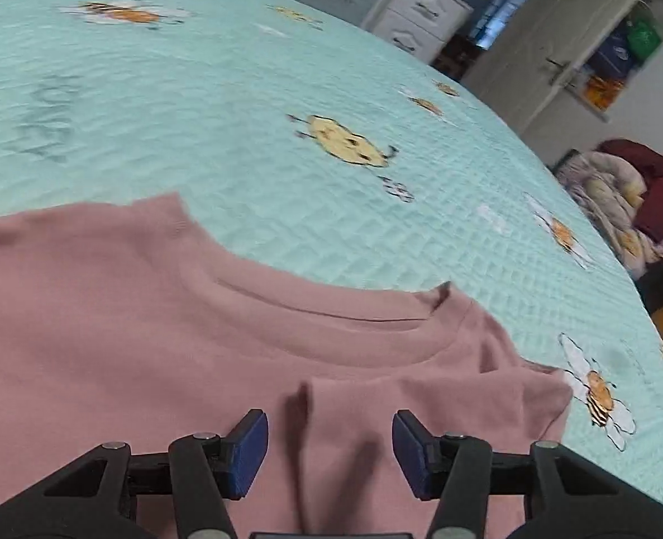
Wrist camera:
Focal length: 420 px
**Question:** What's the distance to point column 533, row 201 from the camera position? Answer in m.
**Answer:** 0.678

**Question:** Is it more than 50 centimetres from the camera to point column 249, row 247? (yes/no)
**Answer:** No.

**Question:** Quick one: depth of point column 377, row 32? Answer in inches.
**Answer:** 71.9

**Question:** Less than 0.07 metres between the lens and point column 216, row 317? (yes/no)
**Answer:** No.

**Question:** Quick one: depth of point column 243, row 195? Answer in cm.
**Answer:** 26.0

